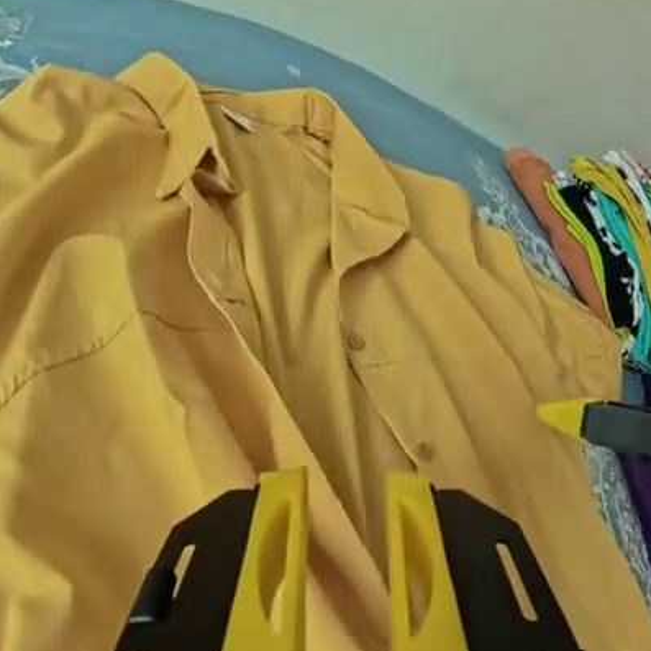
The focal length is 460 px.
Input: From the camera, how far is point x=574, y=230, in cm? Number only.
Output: 76.5
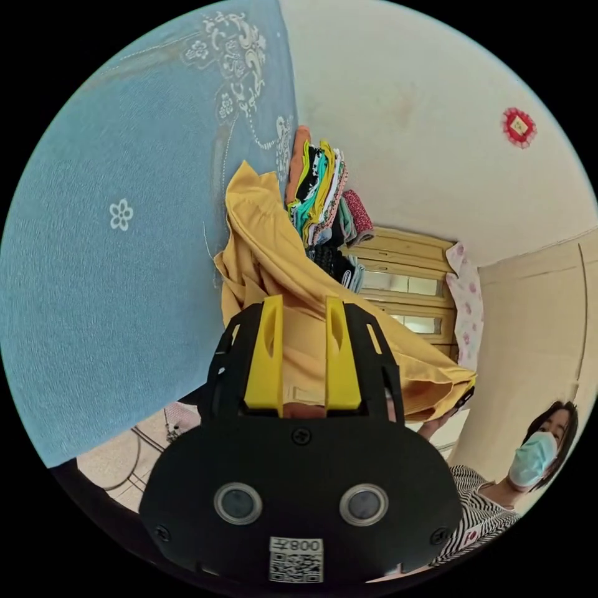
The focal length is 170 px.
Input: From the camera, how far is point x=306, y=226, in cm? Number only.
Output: 66.4
